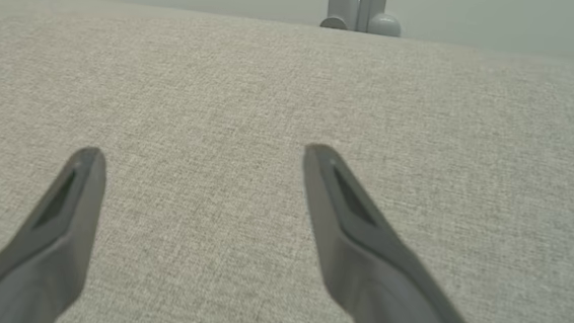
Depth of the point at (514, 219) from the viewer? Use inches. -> 8.3 inches.
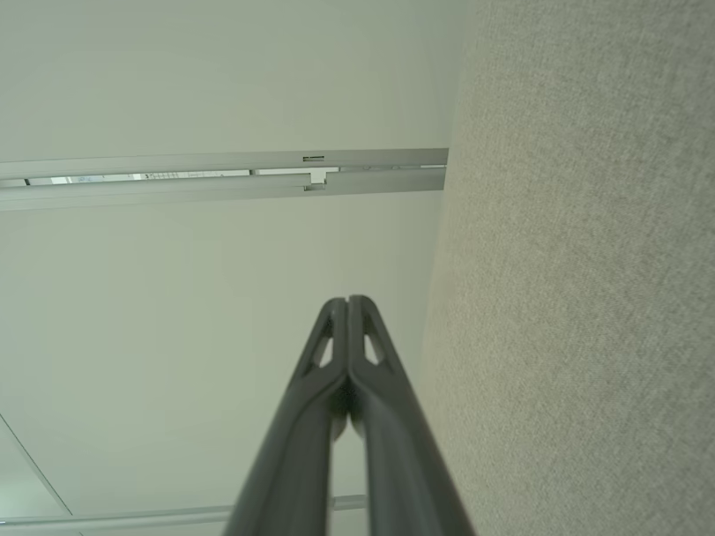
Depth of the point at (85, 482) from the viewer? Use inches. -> 40.2 inches.
